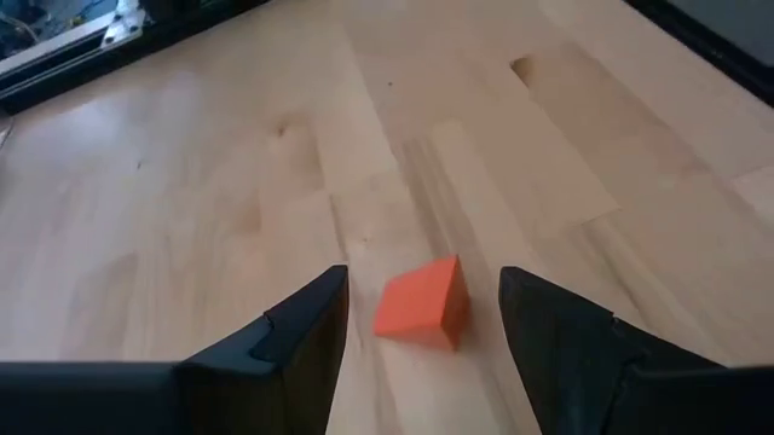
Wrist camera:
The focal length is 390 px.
- From the camera, how far is the wedge at pixel column 421, row 301? A rough figure will do. Tell me briefly.
- That's 16cm.
